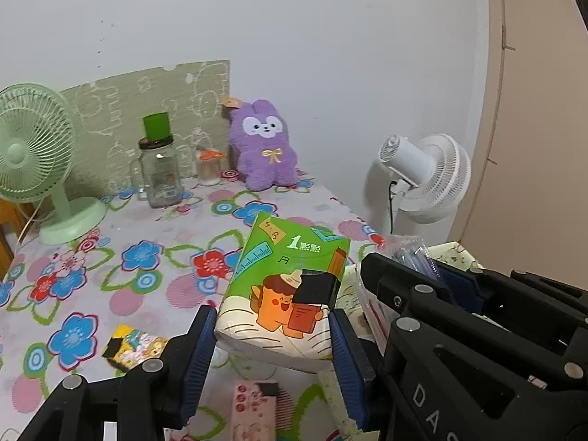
1. Which has the larger depth value, the green cartoon-printed tissue pack at (290, 286) or the small yellow packet?
small yellow packet
2. Who's closer to the camera, the small orange-capped jar or the pink pack at (255, 428)?
pink pack
3. Could you tell me the width of the purple plush bunny? Measure in cm.
12.8
4. Compute the depth of the flowered tablecloth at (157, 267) in camera coordinates. Measure in cm.
39.6
5. Compute the depth of the purple plush bunny in camera coordinates. Measure in cm.
57.2
